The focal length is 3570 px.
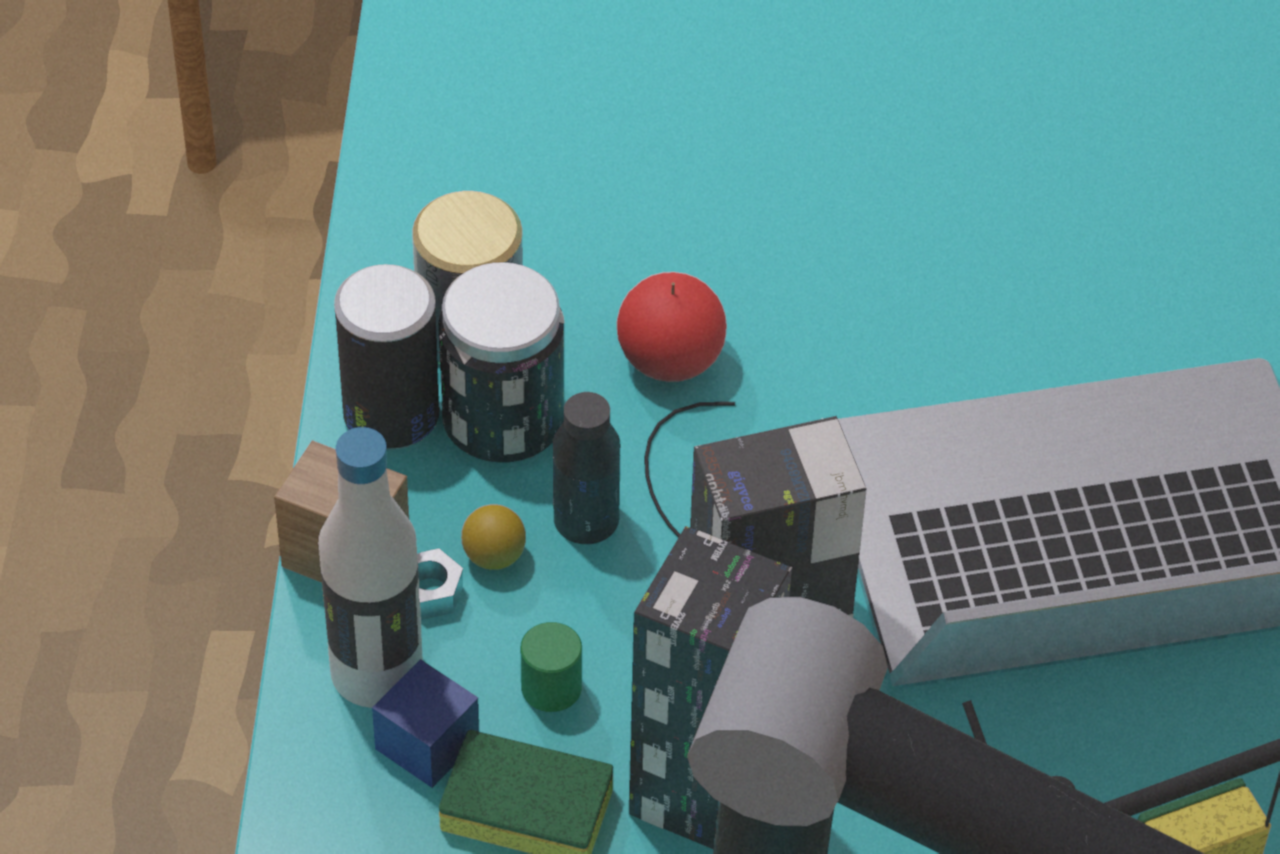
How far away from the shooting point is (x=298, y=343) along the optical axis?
326.3cm

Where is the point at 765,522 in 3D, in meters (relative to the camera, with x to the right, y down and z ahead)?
(0.077, 0.058, 2.187)

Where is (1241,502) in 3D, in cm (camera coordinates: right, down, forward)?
(40.2, 5.0, 238.4)

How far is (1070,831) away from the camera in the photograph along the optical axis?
1.59 m

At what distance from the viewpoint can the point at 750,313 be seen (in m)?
2.50

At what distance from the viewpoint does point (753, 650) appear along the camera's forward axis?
160.0 cm

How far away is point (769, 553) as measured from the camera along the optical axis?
7.263 ft

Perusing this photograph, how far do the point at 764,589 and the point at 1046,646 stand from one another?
0.25m

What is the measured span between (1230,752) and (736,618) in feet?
1.29

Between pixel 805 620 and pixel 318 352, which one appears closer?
pixel 805 620

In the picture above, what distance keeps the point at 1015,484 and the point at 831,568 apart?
7.98 inches

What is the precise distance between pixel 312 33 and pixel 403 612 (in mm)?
1398

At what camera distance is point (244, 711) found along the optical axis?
301.0 centimetres

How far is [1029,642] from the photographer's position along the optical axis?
2.22 metres

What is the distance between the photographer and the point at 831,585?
2.26 m

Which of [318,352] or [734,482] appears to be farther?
[318,352]

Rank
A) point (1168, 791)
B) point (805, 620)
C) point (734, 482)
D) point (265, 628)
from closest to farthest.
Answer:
point (805, 620) → point (1168, 791) → point (734, 482) → point (265, 628)

